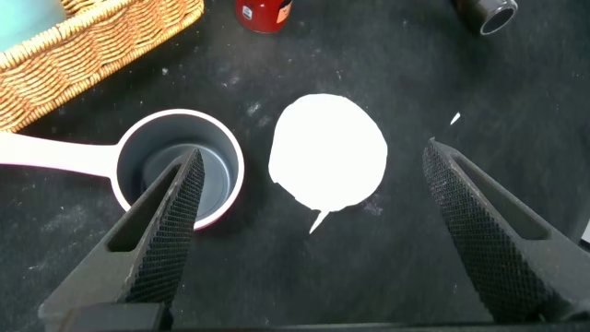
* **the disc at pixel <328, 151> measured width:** 4.1 in
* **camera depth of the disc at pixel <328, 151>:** 10.1 in
